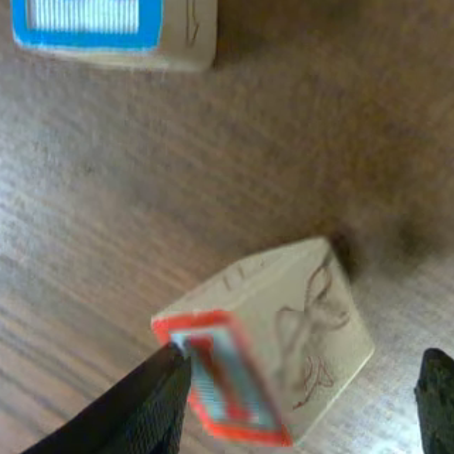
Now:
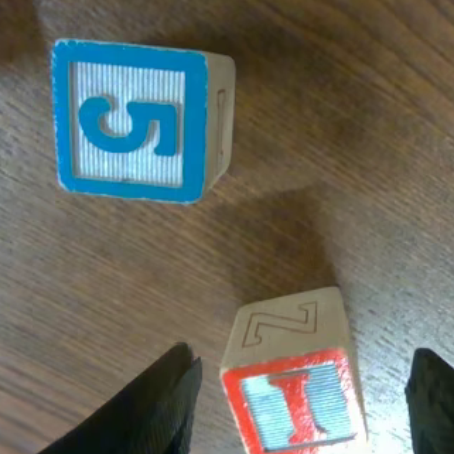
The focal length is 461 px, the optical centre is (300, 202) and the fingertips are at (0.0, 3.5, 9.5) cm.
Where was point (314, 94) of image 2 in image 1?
out of view
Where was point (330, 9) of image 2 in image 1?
out of view
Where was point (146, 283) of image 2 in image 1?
[129, 203]
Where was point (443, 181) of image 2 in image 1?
[453, 68]
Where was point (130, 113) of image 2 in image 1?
out of view
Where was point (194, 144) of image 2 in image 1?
out of view
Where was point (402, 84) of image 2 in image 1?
out of view
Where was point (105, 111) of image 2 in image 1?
out of view
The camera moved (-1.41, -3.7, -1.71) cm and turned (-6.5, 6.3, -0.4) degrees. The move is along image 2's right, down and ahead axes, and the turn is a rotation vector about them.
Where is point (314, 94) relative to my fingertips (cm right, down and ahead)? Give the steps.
Same point in image 1: out of view, so can't triangulate
Depth ~ 11.6 cm
Right of the camera = (x - centre x) * depth / focal length = (314 - 300) * 11.6 / 461 = 0.4 cm
Down from the camera = (y - centre y) * depth / focal length = (94 - 202) * 11.6 / 461 = -2.7 cm
Offset = (right, down, depth) - fingertips = (0.4, -2.7, 11.6) - (0.0, 3.5, 9.5) = (0.4, -6.2, 2.1) cm
Is that point where the fingertips would close? no
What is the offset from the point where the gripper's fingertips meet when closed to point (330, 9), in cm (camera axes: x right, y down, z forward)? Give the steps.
Same point in image 1: out of view, so can't triangulate
Depth ~ 11.0 cm
Right of the camera = (x - centre x) * depth / focal length = (330 - 300) * 11.0 / 461 = 0.7 cm
Down from the camera = (y - centre y) * depth / focal length = (9 - 202) * 11.0 / 461 = -4.6 cm
Offset = (right, down, depth) - fingertips = (0.7, -4.6, 11.0) - (0.0, 3.5, 9.5) = (0.7, -8.1, 1.5) cm
Is that point where the fingertips would close? no
